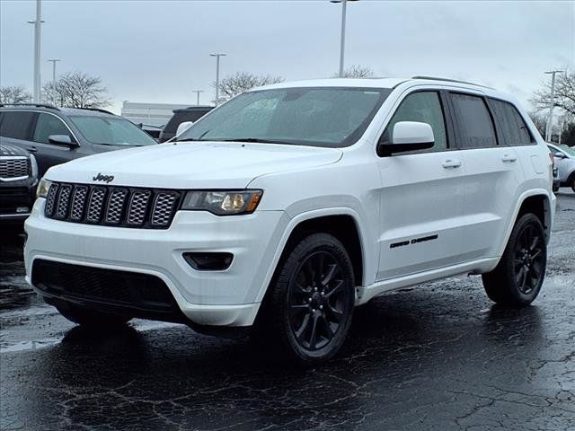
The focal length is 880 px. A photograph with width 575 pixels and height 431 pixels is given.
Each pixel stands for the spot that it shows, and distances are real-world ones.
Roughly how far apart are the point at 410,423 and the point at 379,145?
203 cm

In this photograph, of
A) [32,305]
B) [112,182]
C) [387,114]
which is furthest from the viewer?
[32,305]

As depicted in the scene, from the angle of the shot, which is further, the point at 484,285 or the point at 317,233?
the point at 484,285

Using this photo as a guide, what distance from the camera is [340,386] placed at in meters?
4.96

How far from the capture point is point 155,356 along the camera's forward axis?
5508mm

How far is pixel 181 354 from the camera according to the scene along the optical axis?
5.57 metres

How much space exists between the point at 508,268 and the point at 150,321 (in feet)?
9.52

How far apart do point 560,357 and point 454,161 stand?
1563 mm

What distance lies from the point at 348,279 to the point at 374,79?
176 centimetres

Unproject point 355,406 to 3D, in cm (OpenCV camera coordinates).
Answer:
(36, 100, 462)

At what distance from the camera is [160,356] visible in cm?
551

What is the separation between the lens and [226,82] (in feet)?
251

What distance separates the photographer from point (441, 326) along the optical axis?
6633 mm

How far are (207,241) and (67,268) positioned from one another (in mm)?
934

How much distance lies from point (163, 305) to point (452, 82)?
326 centimetres

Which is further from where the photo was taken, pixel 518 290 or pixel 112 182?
pixel 518 290

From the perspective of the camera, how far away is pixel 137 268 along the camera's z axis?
15.6 ft

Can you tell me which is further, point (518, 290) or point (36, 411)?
point (518, 290)

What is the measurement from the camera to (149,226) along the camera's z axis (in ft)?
15.7

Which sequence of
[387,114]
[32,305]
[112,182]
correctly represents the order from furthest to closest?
1. [32,305]
2. [387,114]
3. [112,182]

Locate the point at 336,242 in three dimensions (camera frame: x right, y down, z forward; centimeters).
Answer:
(30, 17, 533)

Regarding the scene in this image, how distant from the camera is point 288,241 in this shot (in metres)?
5.09

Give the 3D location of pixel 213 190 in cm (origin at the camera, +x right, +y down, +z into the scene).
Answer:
(-40, -13, 474)
